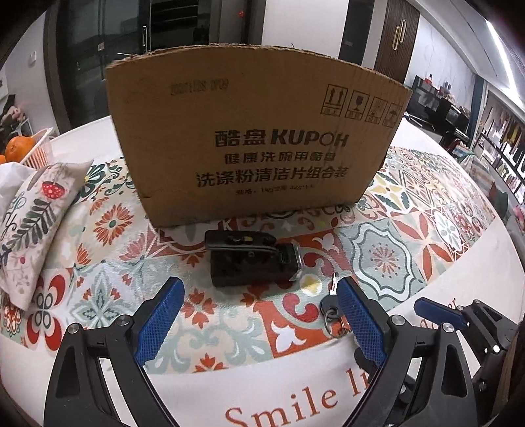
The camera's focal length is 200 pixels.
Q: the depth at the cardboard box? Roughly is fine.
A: It's 5 inches away.
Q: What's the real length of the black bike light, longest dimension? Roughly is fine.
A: It's 3 inches long.
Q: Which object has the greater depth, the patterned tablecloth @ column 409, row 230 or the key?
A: The patterned tablecloth is farther.
